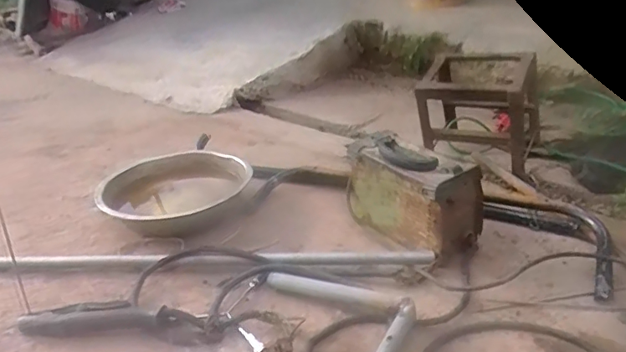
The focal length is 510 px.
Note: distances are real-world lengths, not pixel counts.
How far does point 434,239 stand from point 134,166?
2.855 feet

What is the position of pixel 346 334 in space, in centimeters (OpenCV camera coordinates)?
(6.1, 28.4, 92.0)

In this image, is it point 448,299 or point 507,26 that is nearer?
point 448,299

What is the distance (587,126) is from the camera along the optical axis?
172.7 centimetres

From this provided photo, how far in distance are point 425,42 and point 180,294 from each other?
171.2 cm

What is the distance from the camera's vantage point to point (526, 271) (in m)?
1.018

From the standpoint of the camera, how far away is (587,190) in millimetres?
1339

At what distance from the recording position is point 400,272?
3.404ft

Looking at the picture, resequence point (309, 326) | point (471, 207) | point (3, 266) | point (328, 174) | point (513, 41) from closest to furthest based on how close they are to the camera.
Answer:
point (309, 326), point (471, 207), point (3, 266), point (328, 174), point (513, 41)

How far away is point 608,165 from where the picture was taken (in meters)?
1.308

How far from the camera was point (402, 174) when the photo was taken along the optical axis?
107.7cm

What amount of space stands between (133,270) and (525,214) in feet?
2.949

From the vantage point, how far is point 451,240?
1.079 m

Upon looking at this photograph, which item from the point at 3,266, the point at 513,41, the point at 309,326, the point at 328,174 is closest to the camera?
the point at 309,326

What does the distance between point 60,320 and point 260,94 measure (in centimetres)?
147.3

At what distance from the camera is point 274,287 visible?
3.355ft

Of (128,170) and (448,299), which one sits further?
(128,170)

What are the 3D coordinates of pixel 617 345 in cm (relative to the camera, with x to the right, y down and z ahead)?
(50.2, 27.9, 84.9)

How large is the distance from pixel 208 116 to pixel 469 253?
1.270 m

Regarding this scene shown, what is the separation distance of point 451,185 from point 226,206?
0.622 meters

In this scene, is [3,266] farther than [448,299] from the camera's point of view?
Yes

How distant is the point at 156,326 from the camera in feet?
3.106

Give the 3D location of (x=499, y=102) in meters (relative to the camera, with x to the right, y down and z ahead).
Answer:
(0.502, -0.198, 1.388)
